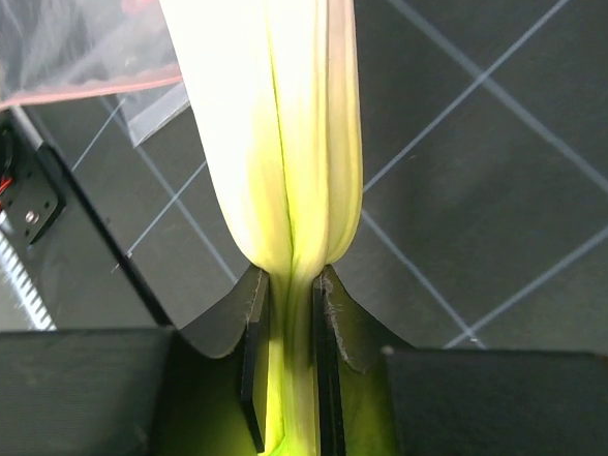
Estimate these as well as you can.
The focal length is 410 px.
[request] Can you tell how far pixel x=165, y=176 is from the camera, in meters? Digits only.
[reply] 0.332
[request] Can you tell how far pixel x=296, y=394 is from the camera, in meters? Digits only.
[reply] 0.127
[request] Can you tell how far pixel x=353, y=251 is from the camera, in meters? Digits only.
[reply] 0.272
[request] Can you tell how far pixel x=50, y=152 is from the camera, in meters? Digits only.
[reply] 0.387
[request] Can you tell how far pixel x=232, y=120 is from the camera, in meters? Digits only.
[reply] 0.116
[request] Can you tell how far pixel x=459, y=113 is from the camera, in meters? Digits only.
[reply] 0.243
